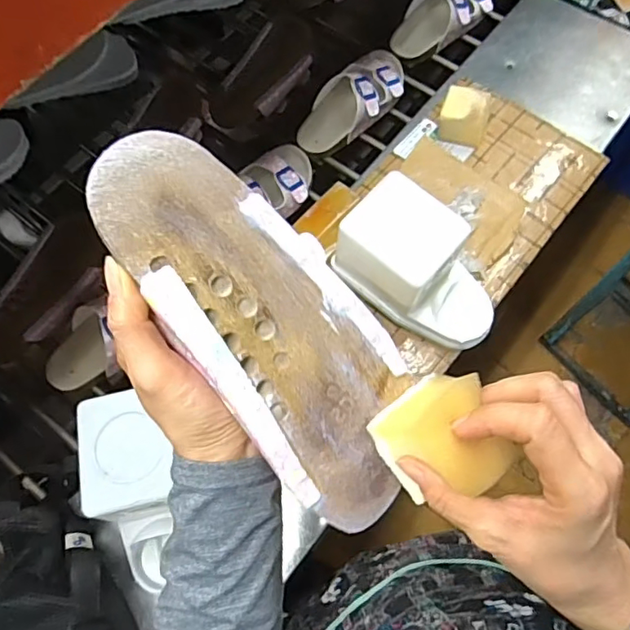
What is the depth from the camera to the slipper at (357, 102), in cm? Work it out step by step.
Edge pixels: (297, 145), (400, 62)
Actual size parallel to the image plane ~ 19.3 cm
Size in the image = sqrt((400 - 297)**2 + (145 - 62)**2) = 132 px
Focal length ~ 540 px
Distance from the camera = focal length * actual size / size in the image = 540 * 19.3 / 132 = 79.0 cm
